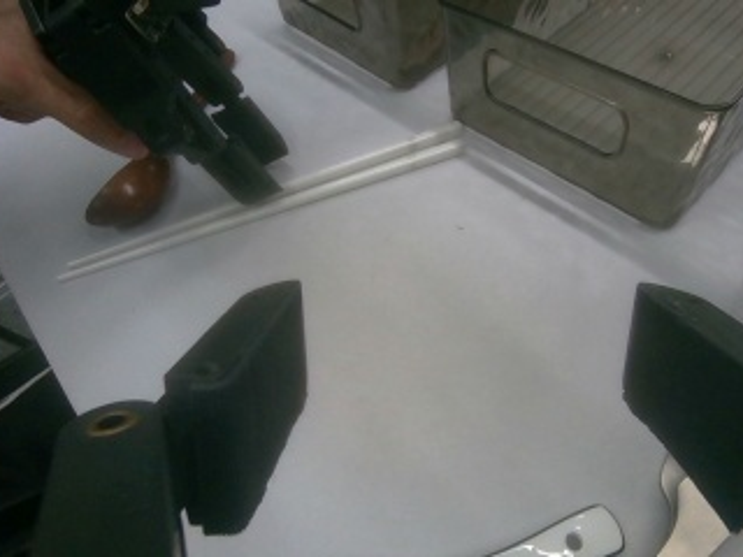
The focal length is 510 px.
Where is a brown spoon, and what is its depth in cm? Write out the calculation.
Position in the image: (124, 203)
Edges: (101, 226), (165, 162)
Size in pixels = √((165 − 101)² + (226 − 162)²) = 91 px
Real size ≈ 5.4 cm
Depth = focal length × real size / size in pixels = 510 × 5.4 / 91 = 30.3 cm
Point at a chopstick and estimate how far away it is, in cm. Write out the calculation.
Position in the image: (433, 147)
Edges: (67, 268), (457, 138)
Size in pixels = √((457 − 67)² + (268 − 138)²) = 411 px
Real size ≈ 24.4 cm
Depth = focal length × real size / size in pixels = 510 × 24.4 / 411 = 30.3 cm
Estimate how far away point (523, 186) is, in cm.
28.2
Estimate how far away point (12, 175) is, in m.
0.34
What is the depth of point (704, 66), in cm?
31.6
